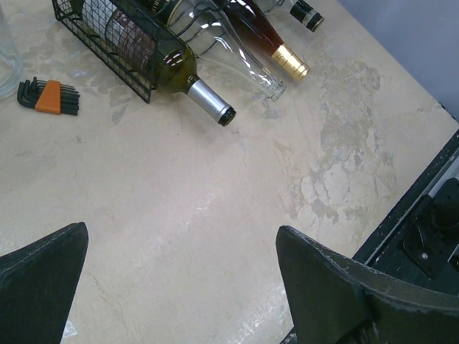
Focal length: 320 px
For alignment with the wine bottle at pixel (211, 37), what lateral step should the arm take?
right 2.9 cm
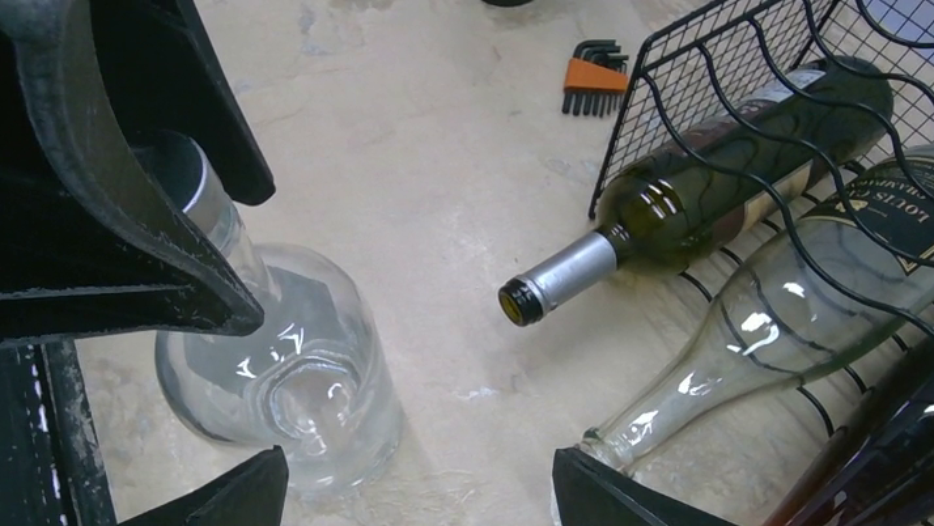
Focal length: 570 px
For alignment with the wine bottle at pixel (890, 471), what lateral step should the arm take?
right 23.3 cm
